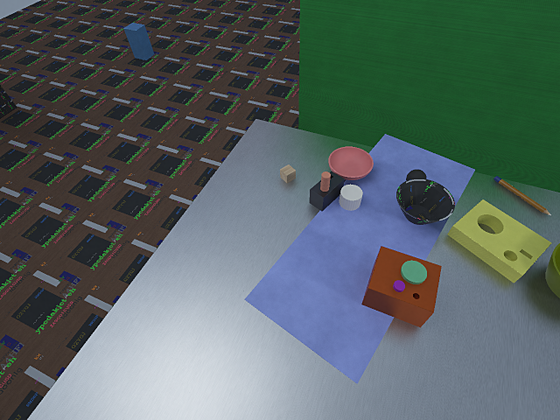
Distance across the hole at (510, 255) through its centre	2.1 centimetres
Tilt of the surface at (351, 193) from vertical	90°
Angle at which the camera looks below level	52°
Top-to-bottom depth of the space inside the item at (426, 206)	4.7 centimetres
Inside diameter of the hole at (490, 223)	4.4 centimetres
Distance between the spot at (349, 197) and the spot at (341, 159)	13.6 centimetres
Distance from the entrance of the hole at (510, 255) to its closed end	1.7 centimetres
